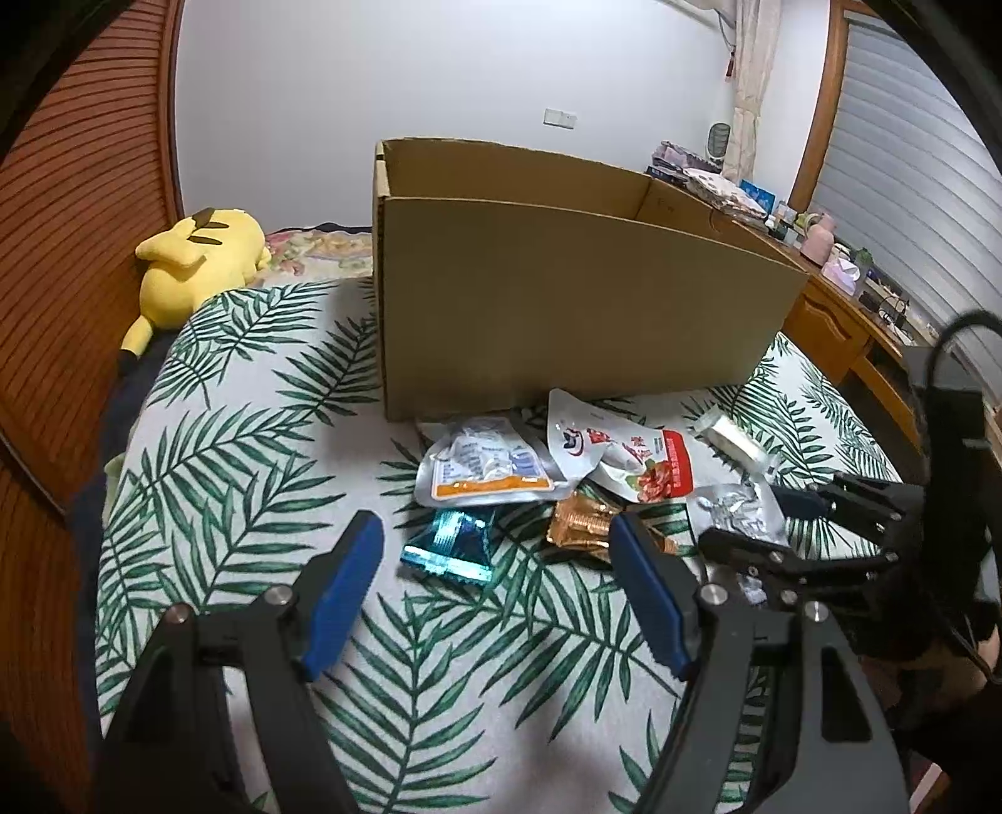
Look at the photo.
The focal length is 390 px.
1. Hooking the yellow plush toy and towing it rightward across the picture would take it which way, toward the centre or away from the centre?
toward the centre
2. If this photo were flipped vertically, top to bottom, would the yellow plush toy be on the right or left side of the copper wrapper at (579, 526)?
left
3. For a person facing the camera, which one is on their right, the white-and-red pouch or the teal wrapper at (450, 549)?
the teal wrapper
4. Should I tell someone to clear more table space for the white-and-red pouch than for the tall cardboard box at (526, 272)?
no
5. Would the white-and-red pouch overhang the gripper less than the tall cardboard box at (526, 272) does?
yes
